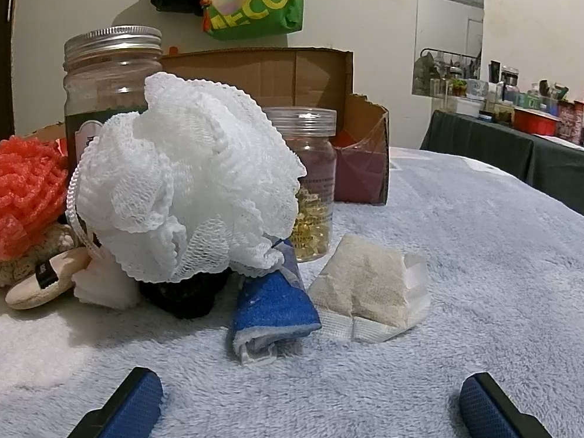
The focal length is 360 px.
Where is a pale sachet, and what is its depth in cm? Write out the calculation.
Position in the image: (367, 287)
Edge pixels: (314, 280), (428, 304)
Size in pixels = √((428 - 314)² + (304 - 280)²) = 116 px
True size ≈ 4.8 cm
Depth = focal length · true size / size in pixels = 360 · 4.8 / 116 = 14.9 cm
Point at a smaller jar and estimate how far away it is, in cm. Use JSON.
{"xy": [309, 185], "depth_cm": 17.5}
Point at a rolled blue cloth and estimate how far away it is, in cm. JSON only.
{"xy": [270, 316], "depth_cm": 11.9}
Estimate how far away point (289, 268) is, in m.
0.14
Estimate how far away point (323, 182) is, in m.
0.18
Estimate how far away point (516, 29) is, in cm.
108.2
